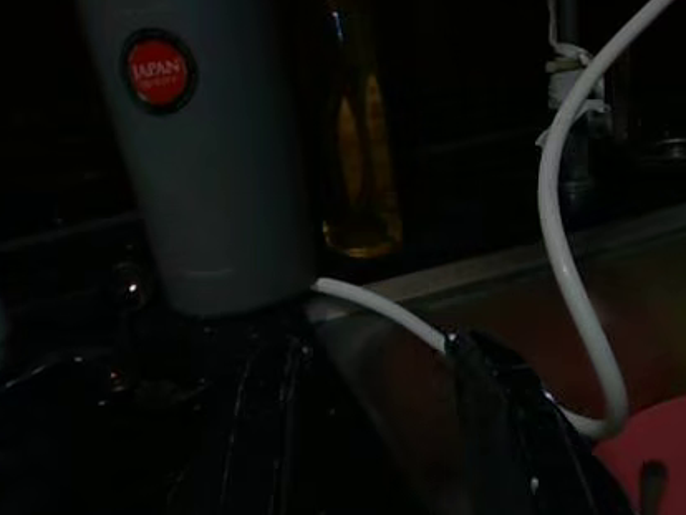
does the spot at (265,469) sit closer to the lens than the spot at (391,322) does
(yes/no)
yes
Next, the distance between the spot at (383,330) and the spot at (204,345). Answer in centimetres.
~12.5cm
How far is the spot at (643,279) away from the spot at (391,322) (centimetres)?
~21.2cm
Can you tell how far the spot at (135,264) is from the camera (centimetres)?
~51.3cm
